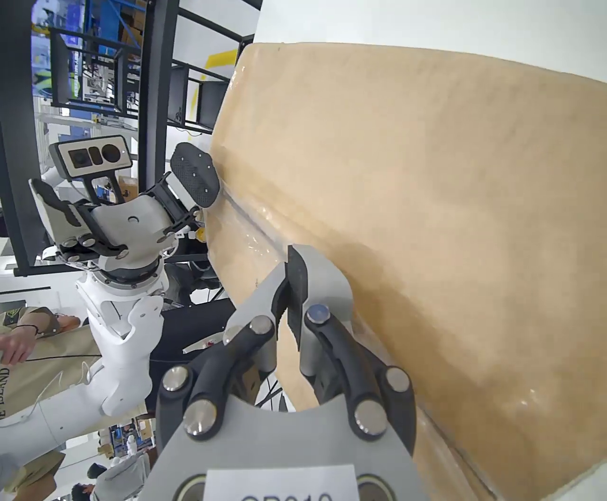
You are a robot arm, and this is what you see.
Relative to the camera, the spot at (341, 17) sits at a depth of 12.1 in.
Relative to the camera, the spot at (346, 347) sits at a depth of 2.9 in.
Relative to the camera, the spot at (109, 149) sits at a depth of 9.0 in.
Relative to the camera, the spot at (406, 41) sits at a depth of 9.7 in.
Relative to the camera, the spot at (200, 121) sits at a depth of 63.0 in.
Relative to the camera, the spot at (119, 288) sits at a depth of 9.8 in.
